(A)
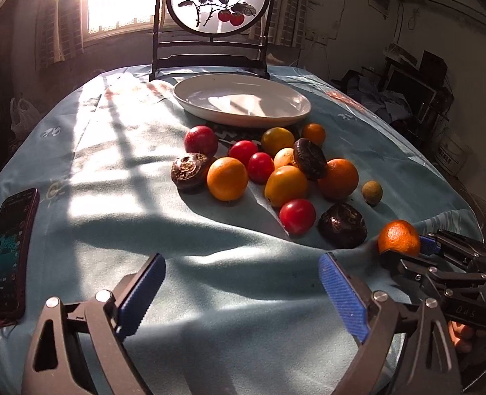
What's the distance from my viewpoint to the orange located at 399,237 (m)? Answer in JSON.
{"answer_m": 0.132}
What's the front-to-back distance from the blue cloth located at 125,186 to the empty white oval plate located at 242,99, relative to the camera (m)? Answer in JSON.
{"answer_m": 0.190}
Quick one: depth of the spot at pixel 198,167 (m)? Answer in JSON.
{"answer_m": 0.189}
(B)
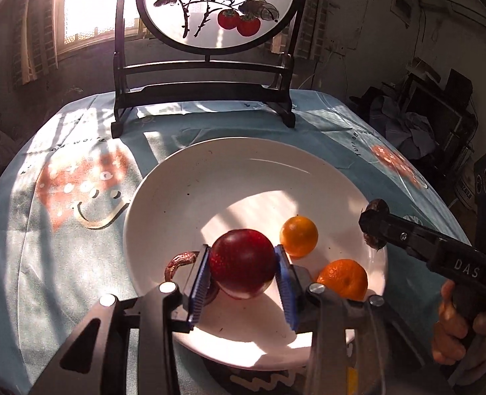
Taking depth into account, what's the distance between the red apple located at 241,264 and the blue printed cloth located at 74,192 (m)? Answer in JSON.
{"answer_m": 0.235}
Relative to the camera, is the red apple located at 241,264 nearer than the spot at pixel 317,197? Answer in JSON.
{"answer": true}
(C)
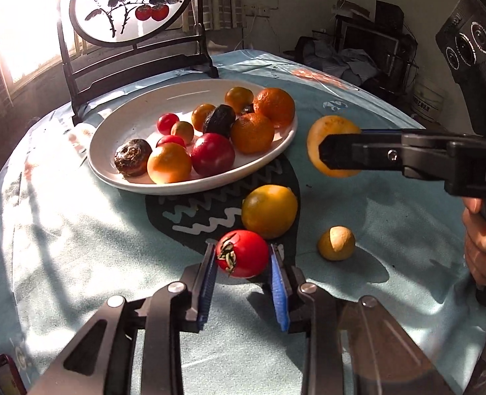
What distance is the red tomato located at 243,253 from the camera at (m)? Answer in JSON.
{"answer_m": 0.108}
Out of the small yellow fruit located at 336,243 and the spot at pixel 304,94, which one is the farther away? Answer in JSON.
{"answer": "spot at pixel 304,94"}
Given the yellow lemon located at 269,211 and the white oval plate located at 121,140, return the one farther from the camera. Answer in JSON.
{"answer": "white oval plate"}
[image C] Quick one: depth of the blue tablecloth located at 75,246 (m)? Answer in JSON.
{"answer_m": 0.137}
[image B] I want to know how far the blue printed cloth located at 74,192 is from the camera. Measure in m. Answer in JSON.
{"answer_m": 0.193}
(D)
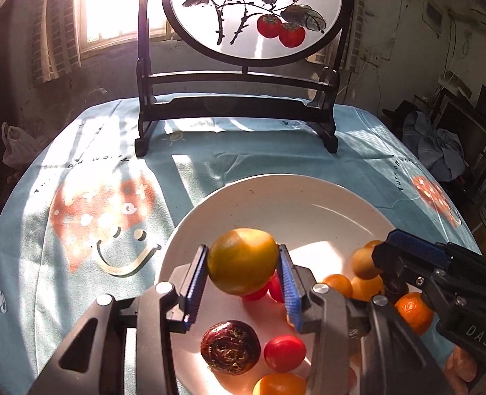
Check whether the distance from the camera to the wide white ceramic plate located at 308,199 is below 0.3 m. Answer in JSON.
{"answer": true}
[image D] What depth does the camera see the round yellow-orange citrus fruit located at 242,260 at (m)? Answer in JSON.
{"answer_m": 0.098}
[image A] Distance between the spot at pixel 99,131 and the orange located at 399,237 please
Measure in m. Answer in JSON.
{"answer_m": 0.396}
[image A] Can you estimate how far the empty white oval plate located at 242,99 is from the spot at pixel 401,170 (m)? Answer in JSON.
{"answer_m": 0.338}
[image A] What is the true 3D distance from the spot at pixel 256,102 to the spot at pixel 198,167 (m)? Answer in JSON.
{"answer_m": 0.256}
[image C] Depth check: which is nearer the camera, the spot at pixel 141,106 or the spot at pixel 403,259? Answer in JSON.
{"answer": "spot at pixel 403,259"}
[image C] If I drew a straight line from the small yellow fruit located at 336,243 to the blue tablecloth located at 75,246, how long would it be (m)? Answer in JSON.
{"answer_m": 0.220}
